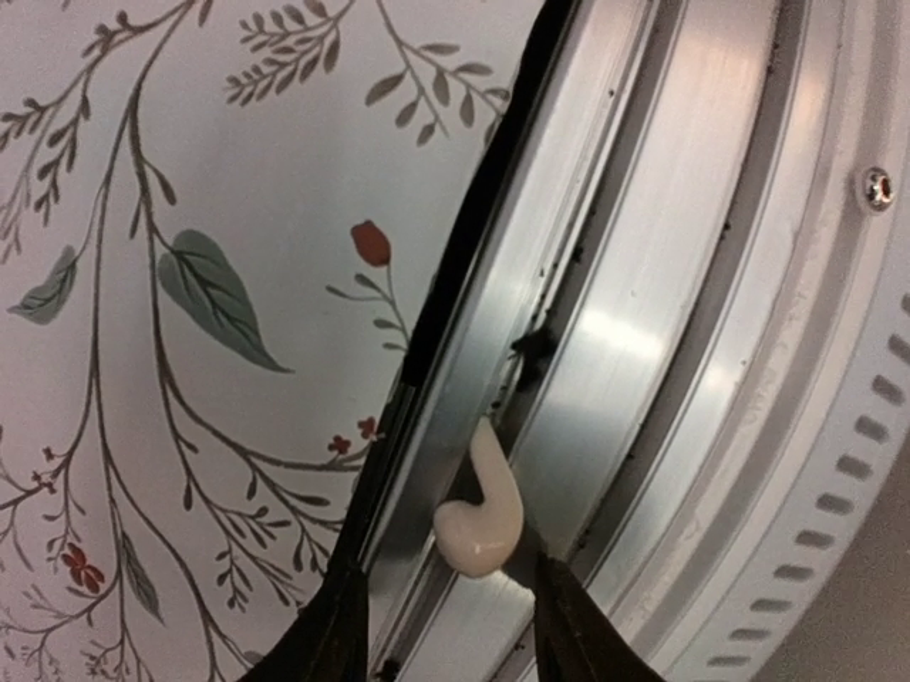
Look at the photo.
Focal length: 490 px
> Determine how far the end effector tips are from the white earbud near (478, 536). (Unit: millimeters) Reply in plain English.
Straight-line range from the fingertips to the white earbud near (478, 536): 19 millimeters.
